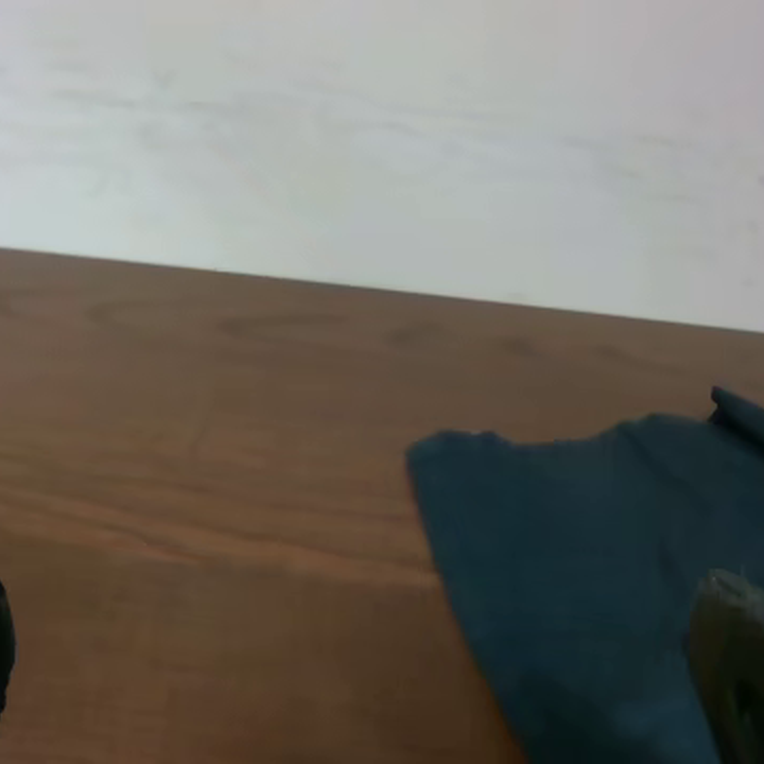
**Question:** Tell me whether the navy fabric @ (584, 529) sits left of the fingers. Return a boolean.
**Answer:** False

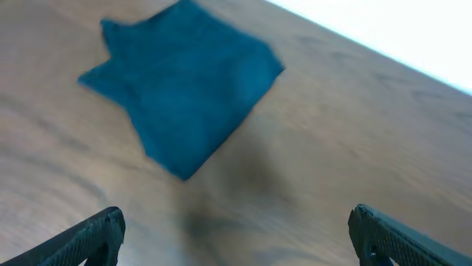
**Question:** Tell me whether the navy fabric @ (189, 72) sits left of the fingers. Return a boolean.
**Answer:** True

